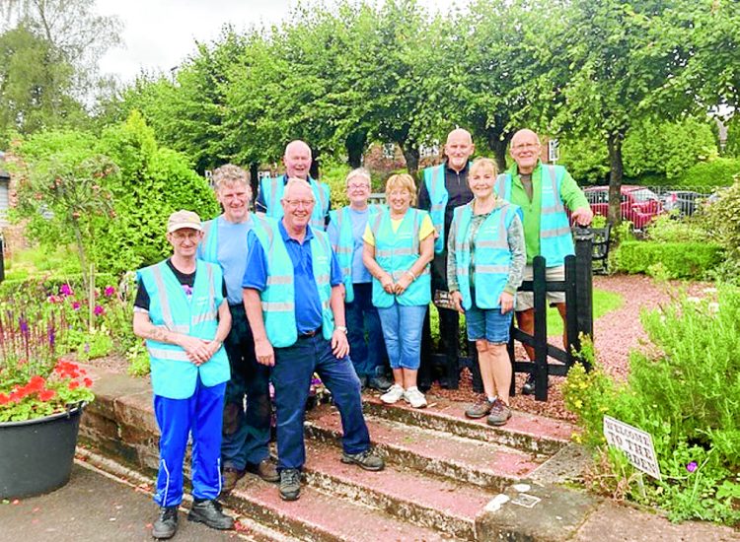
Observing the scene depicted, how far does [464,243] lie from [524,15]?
14991mm

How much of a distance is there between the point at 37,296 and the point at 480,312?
8.17m

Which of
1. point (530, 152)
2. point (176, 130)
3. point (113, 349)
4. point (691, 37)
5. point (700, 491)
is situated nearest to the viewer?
point (700, 491)

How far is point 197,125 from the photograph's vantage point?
89.1 feet

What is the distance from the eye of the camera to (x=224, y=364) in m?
3.90

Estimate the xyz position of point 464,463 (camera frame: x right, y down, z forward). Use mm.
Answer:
(592, 1212, 4031)

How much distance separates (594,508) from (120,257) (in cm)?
877

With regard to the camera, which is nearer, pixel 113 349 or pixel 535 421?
pixel 535 421

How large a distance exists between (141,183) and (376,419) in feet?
23.2

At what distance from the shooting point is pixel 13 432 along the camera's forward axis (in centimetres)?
450

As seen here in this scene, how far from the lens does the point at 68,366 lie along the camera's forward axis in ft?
16.0

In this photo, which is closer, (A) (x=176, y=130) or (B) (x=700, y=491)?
(B) (x=700, y=491)

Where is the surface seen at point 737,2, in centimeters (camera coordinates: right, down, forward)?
(739, -540, 1289)

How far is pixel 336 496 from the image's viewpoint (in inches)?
163

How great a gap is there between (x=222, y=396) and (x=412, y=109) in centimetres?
1869

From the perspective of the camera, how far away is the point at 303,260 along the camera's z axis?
4.03 meters

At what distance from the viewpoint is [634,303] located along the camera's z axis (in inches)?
415

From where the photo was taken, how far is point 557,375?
486 cm

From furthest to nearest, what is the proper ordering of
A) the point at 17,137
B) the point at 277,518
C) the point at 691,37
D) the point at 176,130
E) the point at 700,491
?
the point at 176,130 > the point at 691,37 > the point at 17,137 > the point at 277,518 > the point at 700,491

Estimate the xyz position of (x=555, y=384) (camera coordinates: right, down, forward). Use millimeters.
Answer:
(1514, 928, 5223)

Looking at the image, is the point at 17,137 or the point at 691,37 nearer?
the point at 17,137

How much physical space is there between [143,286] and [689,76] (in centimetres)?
1282

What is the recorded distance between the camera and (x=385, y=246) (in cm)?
477
